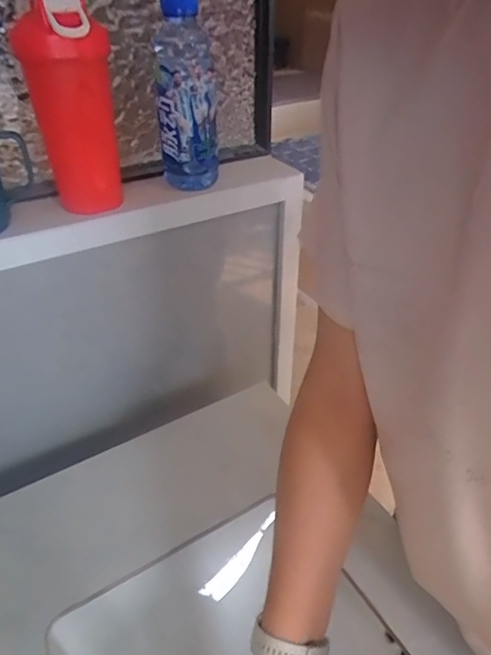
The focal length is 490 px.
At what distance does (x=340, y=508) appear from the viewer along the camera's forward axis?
430 millimetres

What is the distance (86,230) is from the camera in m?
0.588

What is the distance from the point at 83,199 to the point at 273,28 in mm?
369

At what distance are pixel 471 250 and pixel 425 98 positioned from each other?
7.9 centimetres

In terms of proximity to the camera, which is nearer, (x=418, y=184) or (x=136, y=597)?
(x=418, y=184)

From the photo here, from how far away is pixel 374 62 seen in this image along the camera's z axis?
261 millimetres

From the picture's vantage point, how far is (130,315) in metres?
0.762

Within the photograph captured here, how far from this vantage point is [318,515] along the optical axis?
429 mm

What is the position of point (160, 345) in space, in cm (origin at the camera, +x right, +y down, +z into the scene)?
(-14.8, 3.1, 85.3)

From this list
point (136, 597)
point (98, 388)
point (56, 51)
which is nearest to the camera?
point (56, 51)

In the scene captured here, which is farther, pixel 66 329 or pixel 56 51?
pixel 66 329

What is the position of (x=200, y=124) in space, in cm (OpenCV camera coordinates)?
(-5.6, -25.2, 60.6)

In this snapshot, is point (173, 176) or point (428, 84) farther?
point (173, 176)

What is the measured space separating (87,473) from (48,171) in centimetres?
41.1

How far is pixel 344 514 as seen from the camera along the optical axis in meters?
0.431

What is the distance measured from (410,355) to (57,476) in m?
0.547

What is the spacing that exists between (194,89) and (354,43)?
1.181 ft

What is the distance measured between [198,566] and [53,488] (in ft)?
0.741

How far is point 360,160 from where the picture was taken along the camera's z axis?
284 millimetres

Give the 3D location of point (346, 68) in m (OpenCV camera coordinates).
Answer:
(0.057, -0.147, 0.274)

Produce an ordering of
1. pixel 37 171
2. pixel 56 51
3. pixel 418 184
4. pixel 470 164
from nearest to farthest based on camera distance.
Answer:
1. pixel 470 164
2. pixel 418 184
3. pixel 56 51
4. pixel 37 171

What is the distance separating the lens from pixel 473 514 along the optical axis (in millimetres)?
294

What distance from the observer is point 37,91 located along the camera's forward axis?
0.512m
